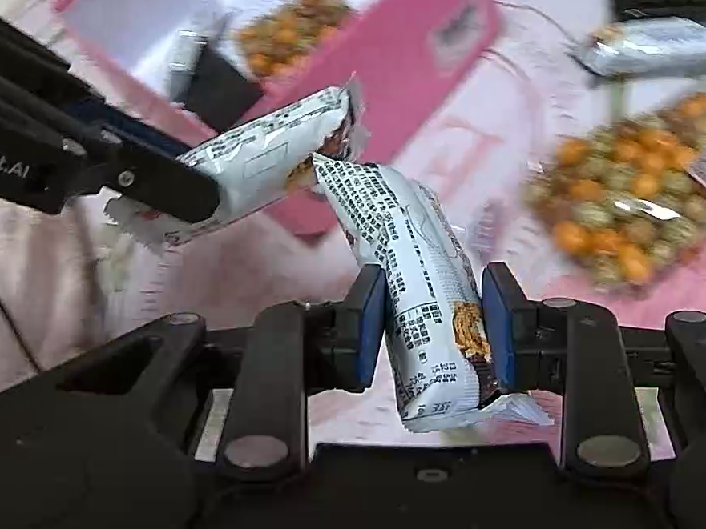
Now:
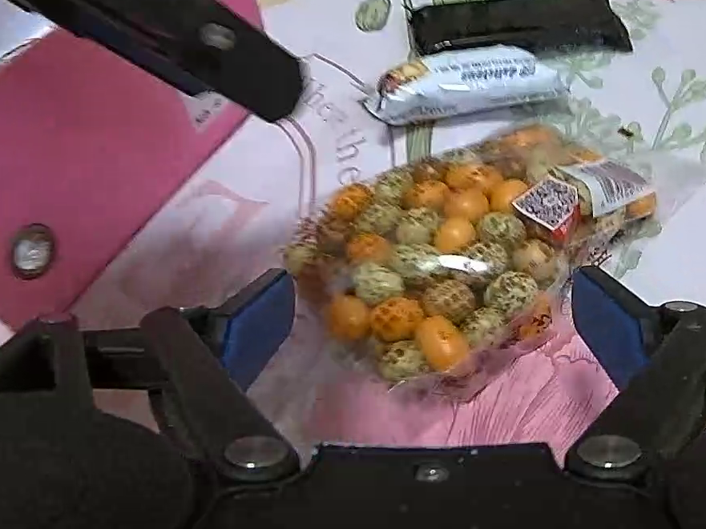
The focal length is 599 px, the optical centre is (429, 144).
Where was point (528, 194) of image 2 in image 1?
[696, 160]
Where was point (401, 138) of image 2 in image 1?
[605, 87]
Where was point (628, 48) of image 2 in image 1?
out of view
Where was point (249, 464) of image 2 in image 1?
on the gripper
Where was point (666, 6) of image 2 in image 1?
out of view
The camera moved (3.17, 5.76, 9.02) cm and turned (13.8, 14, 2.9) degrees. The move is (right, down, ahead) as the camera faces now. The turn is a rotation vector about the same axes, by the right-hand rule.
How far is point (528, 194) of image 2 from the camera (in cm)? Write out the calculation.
In image 1: (696, 160)
Lens distortion: too large to triangulate
Depth ≈ 21.7 cm
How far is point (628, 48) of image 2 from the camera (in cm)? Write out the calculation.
In image 1: out of view, so can't triangulate
Depth ≈ 32.6 cm
